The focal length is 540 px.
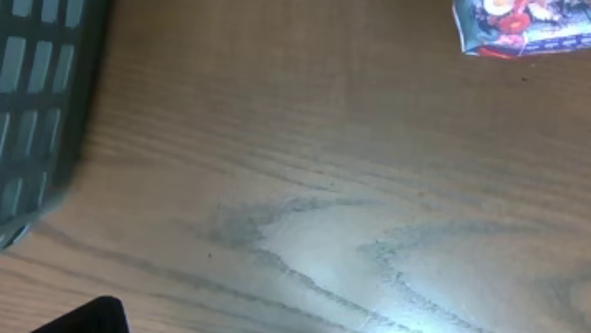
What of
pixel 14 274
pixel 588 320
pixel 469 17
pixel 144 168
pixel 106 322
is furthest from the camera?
pixel 14 274

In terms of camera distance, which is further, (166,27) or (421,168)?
(166,27)

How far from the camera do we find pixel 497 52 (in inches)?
11.19

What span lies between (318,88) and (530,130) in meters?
0.134

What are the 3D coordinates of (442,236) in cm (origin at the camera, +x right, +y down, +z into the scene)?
(9.3, 4.4, 33.1)

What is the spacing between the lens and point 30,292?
0.394 meters

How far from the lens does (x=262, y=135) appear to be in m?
0.348

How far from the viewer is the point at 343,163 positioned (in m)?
0.339

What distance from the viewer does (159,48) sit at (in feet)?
1.169

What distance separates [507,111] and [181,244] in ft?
0.738

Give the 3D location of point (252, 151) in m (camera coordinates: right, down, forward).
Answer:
(-0.026, -0.010, 0.351)

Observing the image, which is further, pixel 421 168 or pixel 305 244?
pixel 305 244

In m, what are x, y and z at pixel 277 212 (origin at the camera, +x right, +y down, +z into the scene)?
(-0.010, 0.029, 0.352)

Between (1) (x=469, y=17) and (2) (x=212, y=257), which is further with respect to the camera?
(2) (x=212, y=257)

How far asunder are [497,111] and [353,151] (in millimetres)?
93

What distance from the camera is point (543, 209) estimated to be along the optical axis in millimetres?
315

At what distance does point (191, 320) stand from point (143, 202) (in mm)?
83

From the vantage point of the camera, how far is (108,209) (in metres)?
0.376

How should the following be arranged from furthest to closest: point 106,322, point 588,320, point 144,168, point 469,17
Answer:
1. point 144,168
2. point 588,320
3. point 469,17
4. point 106,322

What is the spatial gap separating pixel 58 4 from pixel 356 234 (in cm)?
21.0

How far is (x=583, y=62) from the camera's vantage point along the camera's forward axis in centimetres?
30.0

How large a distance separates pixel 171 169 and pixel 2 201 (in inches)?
3.76

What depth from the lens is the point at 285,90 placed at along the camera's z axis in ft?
1.121
